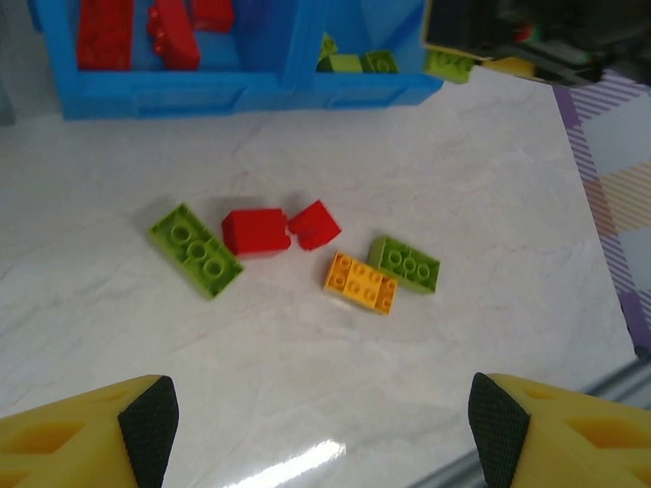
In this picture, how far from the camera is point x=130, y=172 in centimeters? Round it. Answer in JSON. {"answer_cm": 28}
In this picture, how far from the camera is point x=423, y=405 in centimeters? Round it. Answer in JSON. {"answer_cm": 35}
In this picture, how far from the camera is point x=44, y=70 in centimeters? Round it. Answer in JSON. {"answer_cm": 27}
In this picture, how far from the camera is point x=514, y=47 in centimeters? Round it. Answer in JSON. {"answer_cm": 17}
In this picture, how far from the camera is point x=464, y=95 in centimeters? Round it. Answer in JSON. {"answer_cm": 47}
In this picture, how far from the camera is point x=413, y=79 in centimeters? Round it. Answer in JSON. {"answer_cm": 35}
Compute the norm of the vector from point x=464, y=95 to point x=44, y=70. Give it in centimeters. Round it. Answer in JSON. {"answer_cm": 42}
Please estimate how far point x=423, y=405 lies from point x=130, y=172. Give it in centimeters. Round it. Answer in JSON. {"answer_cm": 31}
